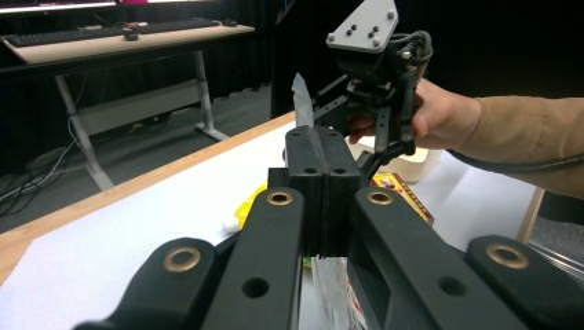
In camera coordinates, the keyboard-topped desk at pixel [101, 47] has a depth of 112.1 centimeters.
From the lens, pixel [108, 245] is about 40.9 centimeters away.
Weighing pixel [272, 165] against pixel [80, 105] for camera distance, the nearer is pixel [272, 165].
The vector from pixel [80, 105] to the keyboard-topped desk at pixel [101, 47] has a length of 86.3 centimeters.
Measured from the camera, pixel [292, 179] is 8.7 centimeters away.
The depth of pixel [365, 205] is 7.5 centimeters.
